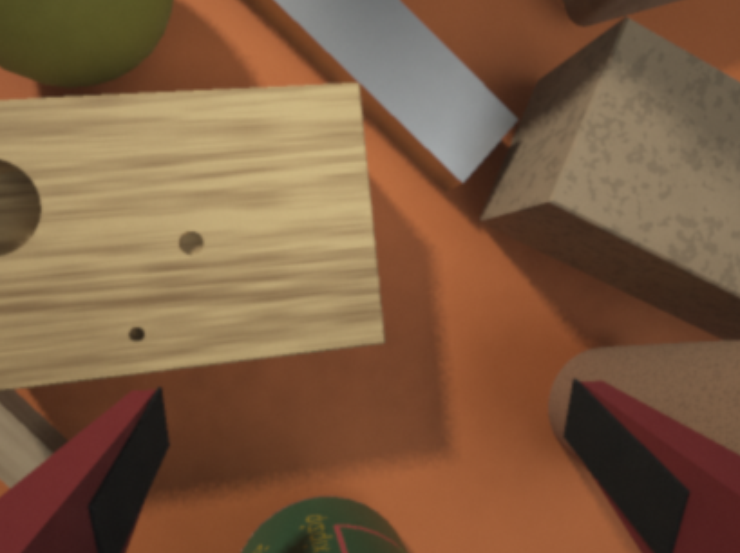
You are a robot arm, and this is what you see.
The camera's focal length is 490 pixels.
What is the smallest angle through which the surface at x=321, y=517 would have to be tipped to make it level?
roughly 90 deg

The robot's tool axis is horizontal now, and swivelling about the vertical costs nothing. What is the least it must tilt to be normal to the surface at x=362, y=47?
roughly 90 deg

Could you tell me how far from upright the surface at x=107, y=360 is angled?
roughly 90 deg

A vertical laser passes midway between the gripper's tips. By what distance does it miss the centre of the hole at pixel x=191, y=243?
roughly 0.056 meters

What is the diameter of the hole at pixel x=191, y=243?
roughly 0.007 meters

